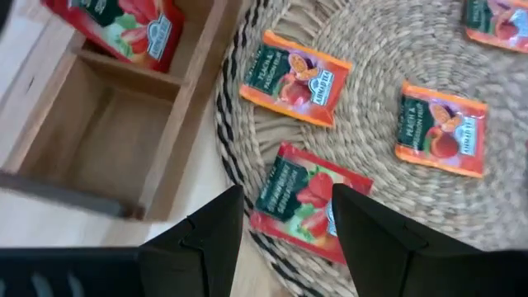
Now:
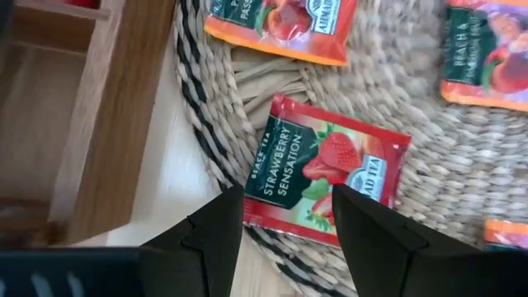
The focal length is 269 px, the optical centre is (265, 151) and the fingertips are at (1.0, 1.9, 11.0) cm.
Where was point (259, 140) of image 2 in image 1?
[267, 172]
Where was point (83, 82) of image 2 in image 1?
[169, 121]
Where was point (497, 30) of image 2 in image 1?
[435, 115]
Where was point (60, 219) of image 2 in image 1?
[144, 205]
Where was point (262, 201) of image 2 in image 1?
[266, 215]
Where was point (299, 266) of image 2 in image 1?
[287, 266]
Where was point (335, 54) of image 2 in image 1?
[325, 119]
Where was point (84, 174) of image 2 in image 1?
[161, 180]
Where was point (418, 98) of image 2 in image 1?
[381, 155]
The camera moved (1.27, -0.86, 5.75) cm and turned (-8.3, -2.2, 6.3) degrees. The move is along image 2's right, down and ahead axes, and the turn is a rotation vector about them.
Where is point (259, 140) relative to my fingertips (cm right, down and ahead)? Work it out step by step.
Match in image 1: (267, 172)
Lens distortion: small, but there's too little parallax to triangulate reliably
Estimated depth ≈ 13.9 cm
Right of the camera = (x − centre x) × depth / focal length = (259 − 265) × 13.9 / 269 = -0.3 cm
Down from the camera = (y − centre y) × depth / focal length = (140 − 151) × 13.9 / 269 = -0.6 cm
Offset = (right, down, depth) − fingertips = (-0.3, -0.6, 13.9) − (1.0, 1.9, 11.0) = (-1.3, -2.5, 2.9) cm
Between the fingers? no
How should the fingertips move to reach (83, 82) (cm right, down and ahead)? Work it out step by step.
Match in image 1: (169, 121)
Lens distortion: small
Without the rotation = (169, 121) rotated by (8.3, 2.2, -6.3) degrees = (173, 92)
Disparity in x = 173 − 83 = 90 px
Pixels from centre = 173 − 265 = -92 px
Depth = (focal length × move right − pixels from centre × move ahead) / disparity = (269 × 1.27 − (-92) × 5.75) / 90 = (341.63 − (-529)) / 90 = 870.63 / 90 = 9.7 cm
Right of the camera = (x − centre x) × depth / focal length = (83 − 265) × 9.7 / 269 = -6.6 cm
Down from the camera = (y − centre y) × depth / focal length = (82 − 151) × 9.7 / 269 = -2.5 cm
Offset = (right, down, depth) − fingertips = (-6.6, -2.5, 9.7) − (1.0, 1.9, 11.0) = (-7.6, -4.4, -1.3) cm
Between the fingers? no
